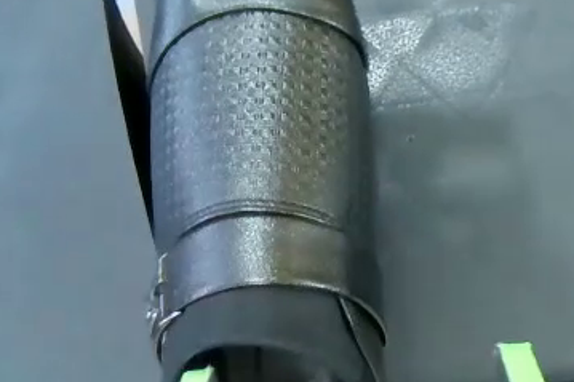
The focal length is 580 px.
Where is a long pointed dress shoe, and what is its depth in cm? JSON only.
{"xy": [263, 197], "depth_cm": 16.7}
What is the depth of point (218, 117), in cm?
18.0
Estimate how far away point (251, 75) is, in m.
0.182
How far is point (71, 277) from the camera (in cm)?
25.5
